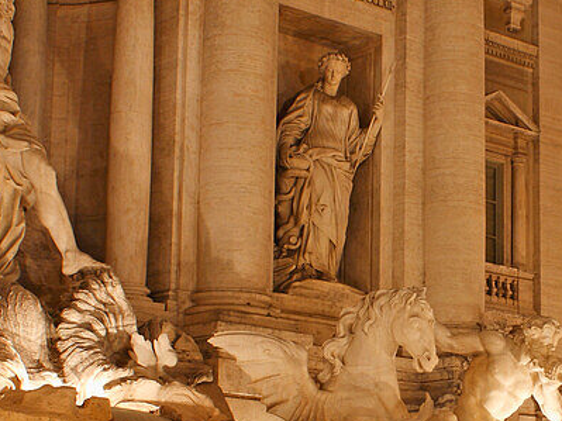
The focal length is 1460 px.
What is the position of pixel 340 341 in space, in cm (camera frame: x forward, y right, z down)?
(1346, 54, 120)

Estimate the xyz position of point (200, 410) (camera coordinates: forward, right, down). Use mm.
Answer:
(13222, -720, 1797)

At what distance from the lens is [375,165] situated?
18188 mm

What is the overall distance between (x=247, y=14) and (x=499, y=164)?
5.10 metres

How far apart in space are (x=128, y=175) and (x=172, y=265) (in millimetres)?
1062

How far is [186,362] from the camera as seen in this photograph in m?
14.8

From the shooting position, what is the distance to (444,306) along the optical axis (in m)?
17.7

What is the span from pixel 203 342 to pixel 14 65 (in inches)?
156

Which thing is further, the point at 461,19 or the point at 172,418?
the point at 461,19

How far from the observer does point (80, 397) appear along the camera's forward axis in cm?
1316

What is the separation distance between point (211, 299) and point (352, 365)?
2756 mm

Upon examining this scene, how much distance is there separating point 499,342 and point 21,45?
22.2 feet

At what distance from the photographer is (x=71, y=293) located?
14.3 meters

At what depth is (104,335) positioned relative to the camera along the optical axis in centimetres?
1394

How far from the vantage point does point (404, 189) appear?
18.1 meters

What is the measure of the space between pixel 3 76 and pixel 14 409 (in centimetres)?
677

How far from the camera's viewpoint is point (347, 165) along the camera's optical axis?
58.5 feet

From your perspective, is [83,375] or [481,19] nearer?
[83,375]

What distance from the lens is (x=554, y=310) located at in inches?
775

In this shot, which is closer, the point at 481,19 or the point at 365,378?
the point at 365,378

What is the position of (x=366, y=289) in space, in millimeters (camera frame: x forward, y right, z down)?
(17753, 1038, 953)
